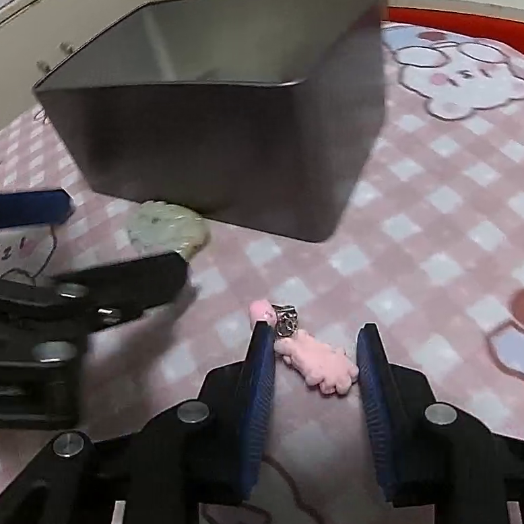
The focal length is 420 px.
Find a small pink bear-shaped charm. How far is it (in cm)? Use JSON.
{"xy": [323, 366], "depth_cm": 12.2}
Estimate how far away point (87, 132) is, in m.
0.161
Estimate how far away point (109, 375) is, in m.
0.133
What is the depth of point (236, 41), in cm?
20.8
